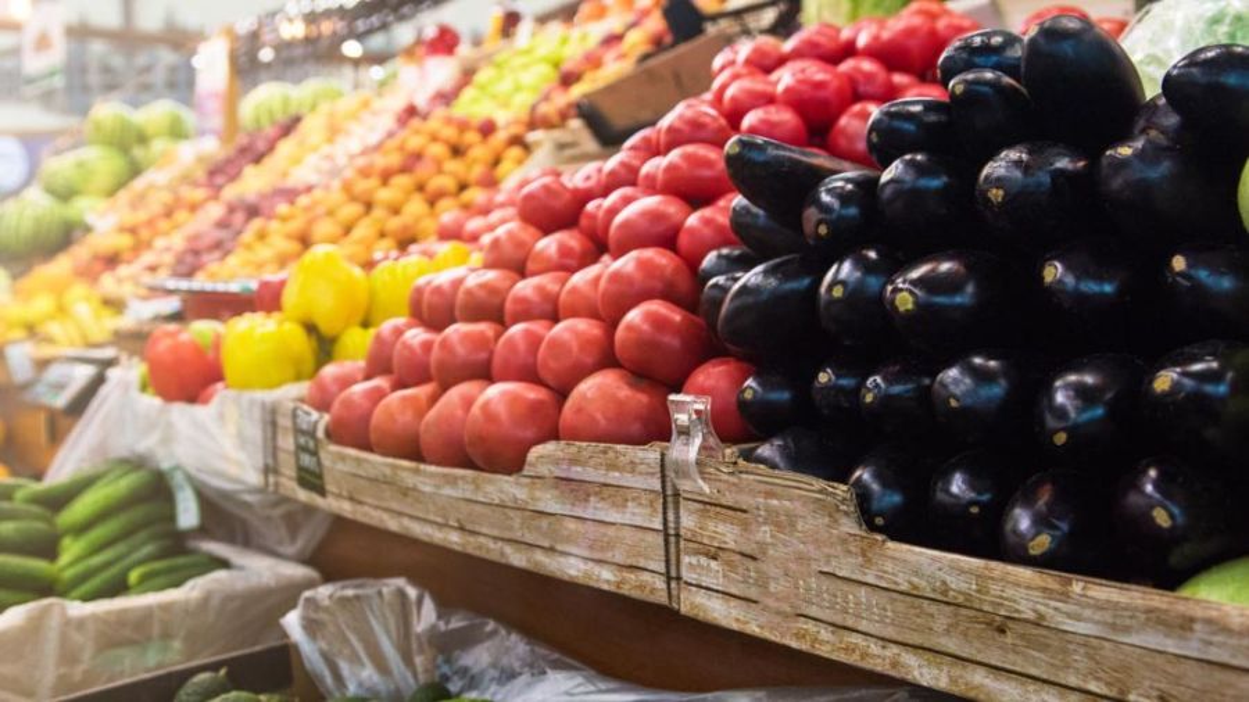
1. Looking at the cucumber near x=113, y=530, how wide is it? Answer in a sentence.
My estimate is 0.03 meters.
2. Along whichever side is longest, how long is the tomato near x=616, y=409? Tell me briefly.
Best guess, 0.09 meters.
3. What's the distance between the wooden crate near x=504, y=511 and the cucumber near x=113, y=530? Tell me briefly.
~0.73 meters
